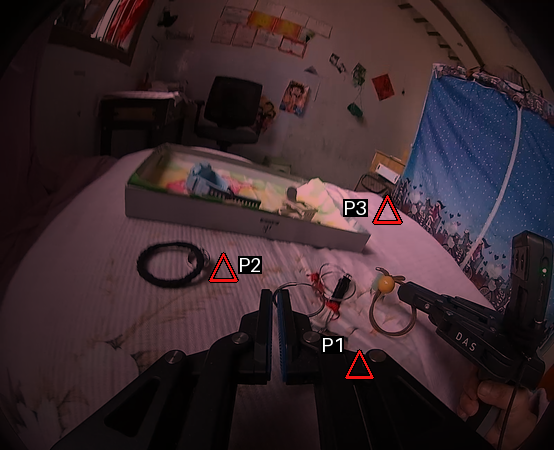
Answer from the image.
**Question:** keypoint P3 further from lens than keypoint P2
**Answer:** yes

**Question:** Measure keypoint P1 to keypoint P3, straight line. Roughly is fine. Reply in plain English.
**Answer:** The distance of keypoint P1 from keypoint P3 is about 30 inches.

